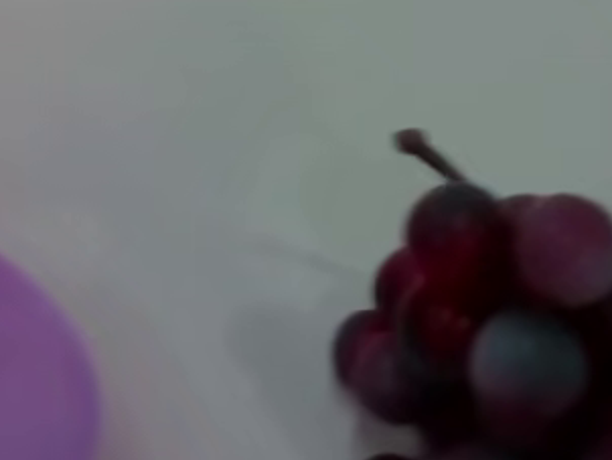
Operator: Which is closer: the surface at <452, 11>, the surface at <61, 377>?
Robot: the surface at <61, 377>
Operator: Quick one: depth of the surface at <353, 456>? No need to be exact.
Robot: 257 millimetres or so.
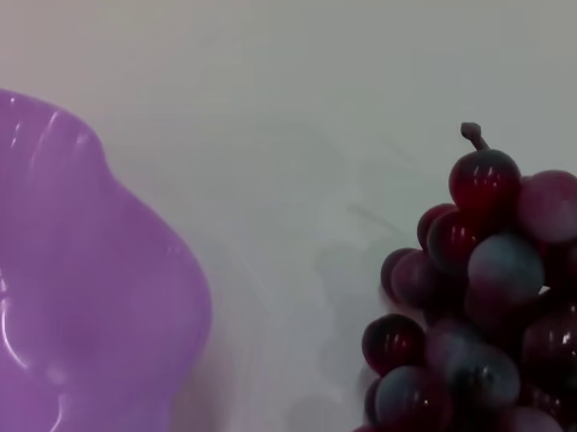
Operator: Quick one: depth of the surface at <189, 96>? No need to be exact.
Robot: 305 millimetres or so.
